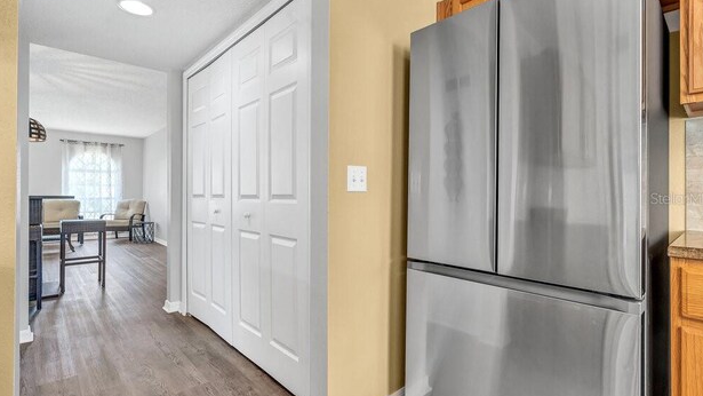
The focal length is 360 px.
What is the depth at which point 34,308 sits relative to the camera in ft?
10.4

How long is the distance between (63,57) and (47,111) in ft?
10.7

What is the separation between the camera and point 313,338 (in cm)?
155

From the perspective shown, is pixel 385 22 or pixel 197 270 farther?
pixel 197 270

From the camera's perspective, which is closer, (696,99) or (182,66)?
(696,99)

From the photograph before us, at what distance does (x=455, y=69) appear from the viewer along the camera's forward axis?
1.44 meters

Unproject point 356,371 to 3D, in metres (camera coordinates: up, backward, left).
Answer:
(-0.76, -1.58, -0.02)

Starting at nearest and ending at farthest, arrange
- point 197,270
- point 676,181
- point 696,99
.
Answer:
point 696,99 < point 676,181 < point 197,270

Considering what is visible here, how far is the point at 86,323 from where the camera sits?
289 centimetres

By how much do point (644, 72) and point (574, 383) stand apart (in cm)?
97

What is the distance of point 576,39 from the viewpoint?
1.14m

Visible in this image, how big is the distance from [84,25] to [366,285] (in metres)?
2.42

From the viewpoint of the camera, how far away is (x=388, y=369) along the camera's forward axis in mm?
1699

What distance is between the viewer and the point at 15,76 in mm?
973

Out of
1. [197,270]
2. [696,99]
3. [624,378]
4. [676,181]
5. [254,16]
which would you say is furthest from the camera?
[197,270]

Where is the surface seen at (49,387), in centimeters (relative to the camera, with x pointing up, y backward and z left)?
(-102, -195, 162)

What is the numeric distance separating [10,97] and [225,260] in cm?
169

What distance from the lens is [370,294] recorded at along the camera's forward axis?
1.64m

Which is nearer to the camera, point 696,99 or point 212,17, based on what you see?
point 696,99

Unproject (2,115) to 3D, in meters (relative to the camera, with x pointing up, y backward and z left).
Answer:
(0.22, -0.95, 0.92)

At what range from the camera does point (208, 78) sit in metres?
2.74

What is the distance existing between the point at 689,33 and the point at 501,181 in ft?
2.69

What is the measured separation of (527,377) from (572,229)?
53 cm
